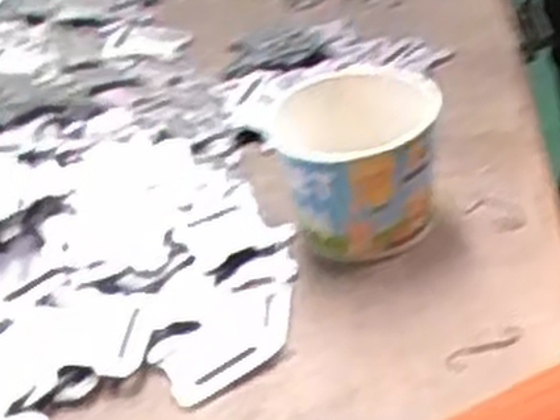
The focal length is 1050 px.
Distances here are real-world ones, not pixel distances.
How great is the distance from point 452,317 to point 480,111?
0.213 metres

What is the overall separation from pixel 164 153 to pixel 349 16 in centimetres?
24.4

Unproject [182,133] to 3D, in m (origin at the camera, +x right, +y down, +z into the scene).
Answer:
(-0.064, -0.050, 0.694)

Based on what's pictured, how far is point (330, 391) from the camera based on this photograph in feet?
1.638

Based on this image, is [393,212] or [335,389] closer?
[335,389]

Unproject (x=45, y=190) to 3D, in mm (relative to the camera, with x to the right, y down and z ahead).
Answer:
(-130, -11, 596)

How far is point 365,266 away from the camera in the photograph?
1.877 feet

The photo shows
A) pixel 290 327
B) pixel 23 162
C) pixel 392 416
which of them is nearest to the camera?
pixel 392 416

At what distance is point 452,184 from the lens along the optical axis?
62.4 cm

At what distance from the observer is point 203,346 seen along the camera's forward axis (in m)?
0.528

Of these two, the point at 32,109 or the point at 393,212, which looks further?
the point at 32,109

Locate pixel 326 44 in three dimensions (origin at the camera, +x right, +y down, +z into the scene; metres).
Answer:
(0.035, -0.126, 0.790)

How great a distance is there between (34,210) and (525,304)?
10.58 inches

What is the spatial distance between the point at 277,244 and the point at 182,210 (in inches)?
2.31

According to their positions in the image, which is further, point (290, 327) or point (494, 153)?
point (494, 153)

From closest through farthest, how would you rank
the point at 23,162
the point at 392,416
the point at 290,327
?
the point at 392,416, the point at 290,327, the point at 23,162

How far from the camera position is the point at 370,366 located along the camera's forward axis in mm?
508

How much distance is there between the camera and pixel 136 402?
51.0cm

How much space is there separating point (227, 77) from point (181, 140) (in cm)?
10.1

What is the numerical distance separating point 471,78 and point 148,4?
305 mm

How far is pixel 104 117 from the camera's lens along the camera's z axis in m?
0.695

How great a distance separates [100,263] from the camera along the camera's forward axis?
56.7 centimetres

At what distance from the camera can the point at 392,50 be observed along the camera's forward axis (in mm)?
778
